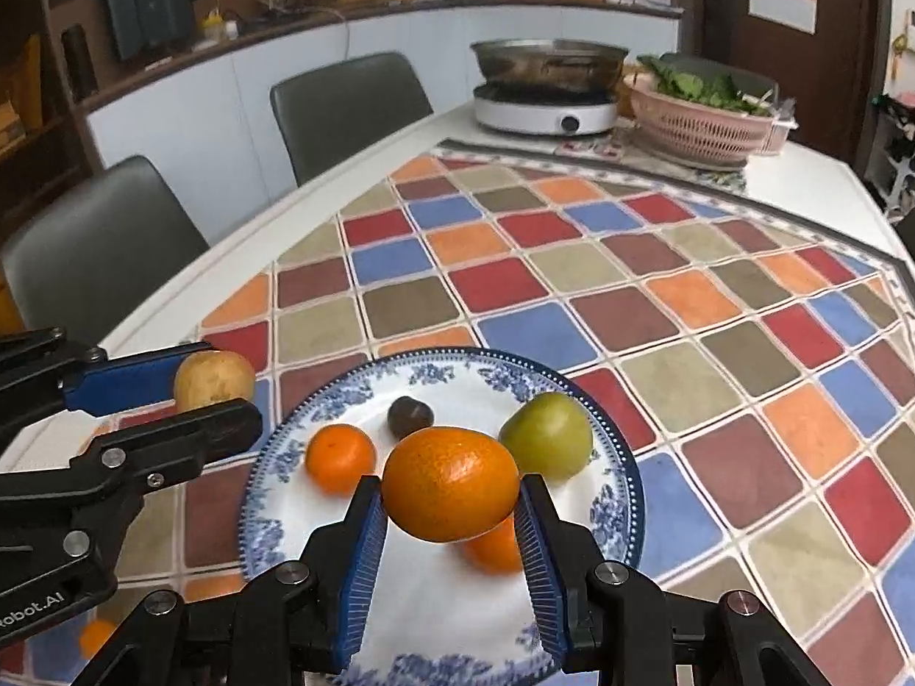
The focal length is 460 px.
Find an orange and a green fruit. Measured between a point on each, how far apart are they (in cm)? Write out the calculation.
Orange: pixel (451, 485), depth ≈ 10.9 cm
Green fruit: pixel (547, 434), depth ≈ 21.3 cm
Offset across the image ≈ 4.6 cm
Depth offset = 21.3 − 10.9 = 10.4 cm
Distance = √(offset across the image² + depth offset²) = √(4.6² + 10.4²) = 11.4 cm
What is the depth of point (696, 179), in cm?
52.6
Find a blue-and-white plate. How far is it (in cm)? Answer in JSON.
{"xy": [444, 625], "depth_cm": 19.0}
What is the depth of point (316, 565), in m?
0.083
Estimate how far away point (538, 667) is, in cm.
16.2
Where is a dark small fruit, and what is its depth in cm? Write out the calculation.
Location: (409, 415)
Opposite edges: (387, 425), (427, 405)
Apparent size = √((427 − 387)² + (425 − 405)²) = 45 px
Physical size ≈ 2.6 cm
Distance from the camera = focal length × physical size ÷ apparent size = 460 × 2.6 ÷ 45 = 26.6 cm
